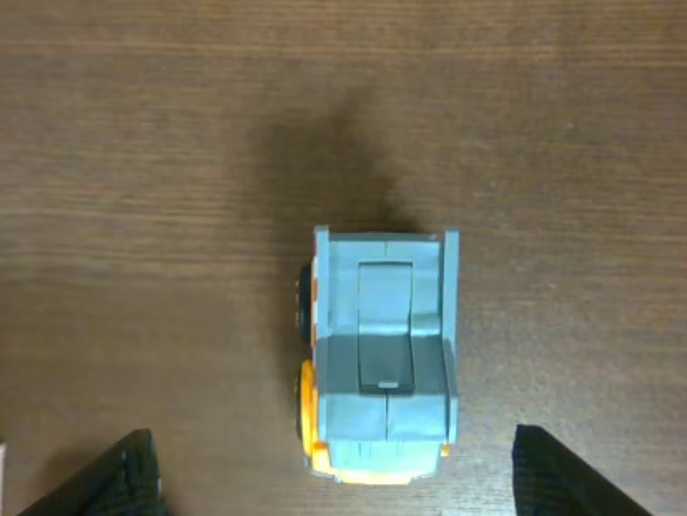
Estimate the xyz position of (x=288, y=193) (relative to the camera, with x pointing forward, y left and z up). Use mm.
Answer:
(237, 24, 28)

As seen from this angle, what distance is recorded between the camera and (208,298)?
0.24 m

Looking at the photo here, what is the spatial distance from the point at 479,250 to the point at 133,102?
0.17 meters

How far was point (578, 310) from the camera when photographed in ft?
0.81

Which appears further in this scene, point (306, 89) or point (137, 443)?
point (306, 89)

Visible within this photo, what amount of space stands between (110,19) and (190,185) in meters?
0.08

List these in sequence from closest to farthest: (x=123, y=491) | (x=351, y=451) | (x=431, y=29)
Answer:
1. (x=123, y=491)
2. (x=351, y=451)
3. (x=431, y=29)

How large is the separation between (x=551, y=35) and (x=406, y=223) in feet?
0.33

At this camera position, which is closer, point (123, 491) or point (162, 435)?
point (123, 491)

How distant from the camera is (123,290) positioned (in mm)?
239

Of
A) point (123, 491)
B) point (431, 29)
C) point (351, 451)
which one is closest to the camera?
point (123, 491)

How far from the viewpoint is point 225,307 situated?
0.24 m

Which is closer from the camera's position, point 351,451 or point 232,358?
point 351,451

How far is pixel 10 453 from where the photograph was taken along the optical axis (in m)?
0.24

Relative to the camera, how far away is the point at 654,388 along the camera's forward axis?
0.823 ft

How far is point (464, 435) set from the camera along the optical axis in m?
0.25

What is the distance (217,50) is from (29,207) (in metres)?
0.11

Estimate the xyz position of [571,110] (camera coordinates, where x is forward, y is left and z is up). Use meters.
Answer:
(0.238, -0.099, 0.064)

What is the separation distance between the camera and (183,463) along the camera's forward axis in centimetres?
24.7

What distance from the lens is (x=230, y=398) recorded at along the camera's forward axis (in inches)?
9.63

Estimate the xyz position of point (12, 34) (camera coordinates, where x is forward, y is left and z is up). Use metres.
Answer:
(0.227, 0.144, 0.097)

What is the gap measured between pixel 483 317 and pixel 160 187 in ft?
0.51

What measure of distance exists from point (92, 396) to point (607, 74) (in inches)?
10.67
